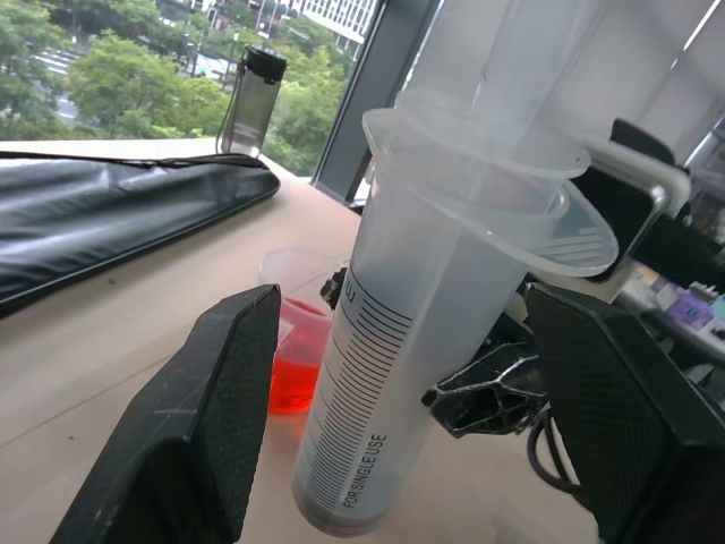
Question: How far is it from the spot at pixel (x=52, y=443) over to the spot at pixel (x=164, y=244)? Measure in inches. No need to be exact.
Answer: My estimate is 9 in.

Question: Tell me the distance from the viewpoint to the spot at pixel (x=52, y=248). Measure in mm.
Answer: The depth is 344 mm.

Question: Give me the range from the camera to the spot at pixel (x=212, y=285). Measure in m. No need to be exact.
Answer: Estimated at 0.42 m.

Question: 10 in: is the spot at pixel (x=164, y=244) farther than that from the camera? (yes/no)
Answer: yes

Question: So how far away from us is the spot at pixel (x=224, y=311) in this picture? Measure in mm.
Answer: Depth: 80 mm.

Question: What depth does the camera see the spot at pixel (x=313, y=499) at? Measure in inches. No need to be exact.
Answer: 7 in from the camera.

